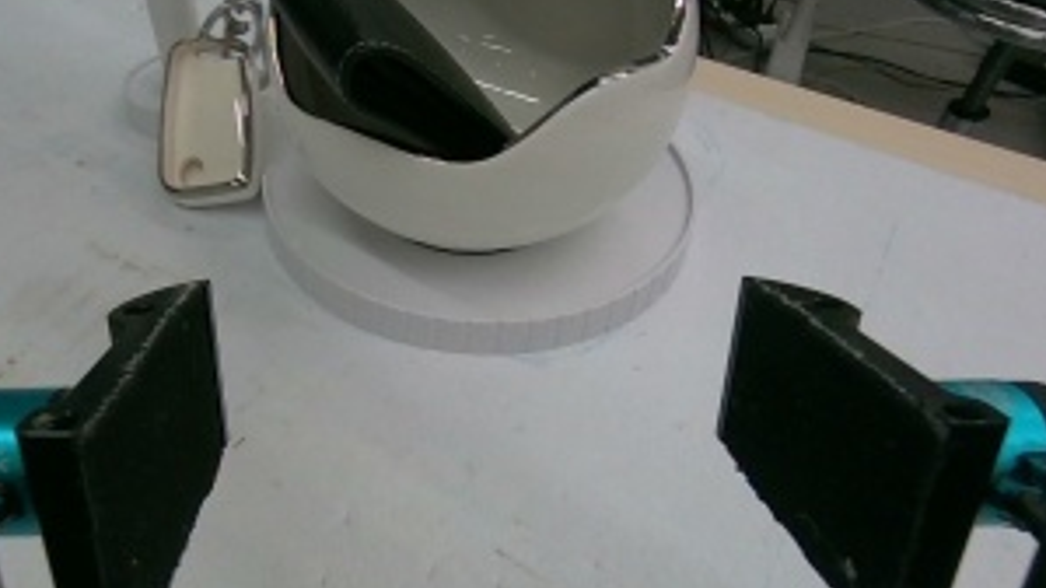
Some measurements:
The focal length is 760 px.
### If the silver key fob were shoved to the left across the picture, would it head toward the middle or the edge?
The edge.

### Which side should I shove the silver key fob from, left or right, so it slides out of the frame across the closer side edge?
Right.

